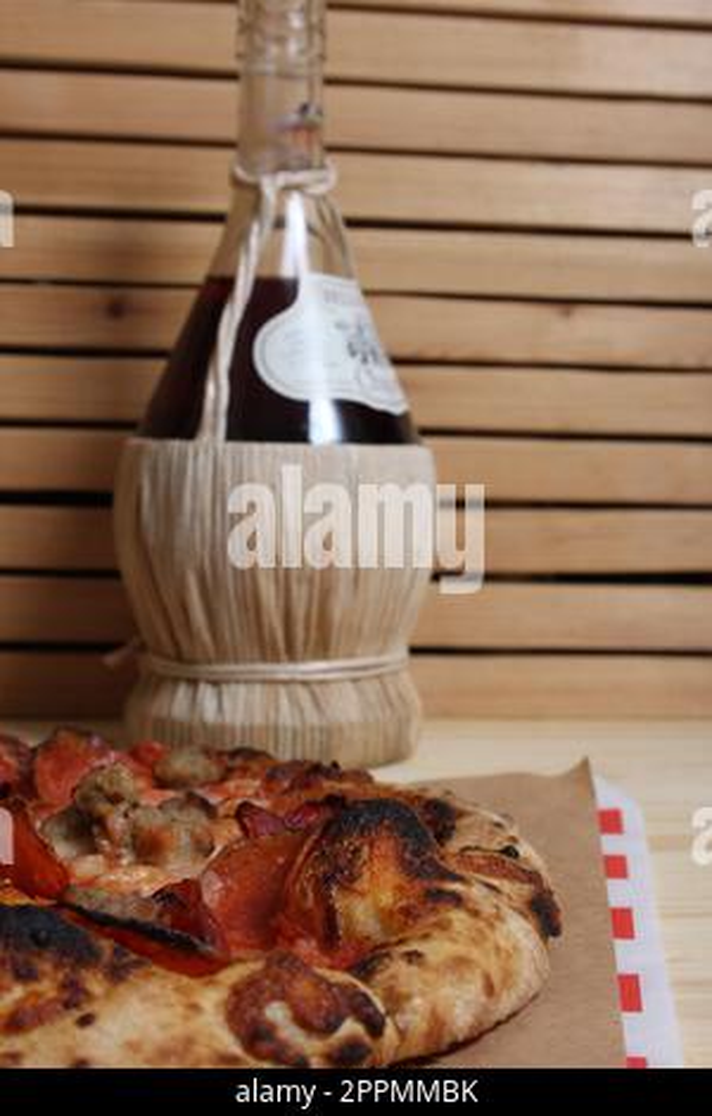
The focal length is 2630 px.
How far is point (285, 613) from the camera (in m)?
1.000
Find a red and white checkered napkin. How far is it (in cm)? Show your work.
Position in the image: (637, 934)
Edges: (611, 784), (656, 1067)
Apparent size = sqrt((656 - 611)^2 + (1067 - 784)^2) = 287 px
True size ≈ 8.8 cm
Depth = focal length * true size / apparent size = 2630 * 8.8 / 287 = 80.6 cm
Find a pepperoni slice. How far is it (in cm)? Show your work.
Position in the image: (248, 889)
Edges: (221, 950), (271, 834)
Apparent size = sqrt((271 - 221)^2 + (950 - 834)^2) = 126 px
True size ≈ 3.6 cm
Depth = focal length * true size / apparent size = 2630 * 3.6 / 126 = 75.1 cm
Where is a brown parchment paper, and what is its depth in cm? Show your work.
Position in the image: (582, 943)
Edges: (551, 777), (561, 1067)
Apparent size = sqrt((561 - 551)^2 + (1067 - 777)^2) = 290 px
True size ≈ 8.5 cm
Depth = focal length * true size / apparent size = 2630 * 8.5 / 290 = 77.1 cm
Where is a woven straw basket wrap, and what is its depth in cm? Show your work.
Position in the image: (259, 613)
Edges: (141, 438), (376, 763)
Apparent size = sqrt((376 - 141)^2 + (763 - 438)^2) = 401 px
True size ≈ 15.4 cm
Depth = focal length * true size / apparent size = 2630 * 15.4 / 401 = 101.0 cm
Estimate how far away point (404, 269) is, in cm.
116.4
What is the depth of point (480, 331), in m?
1.171
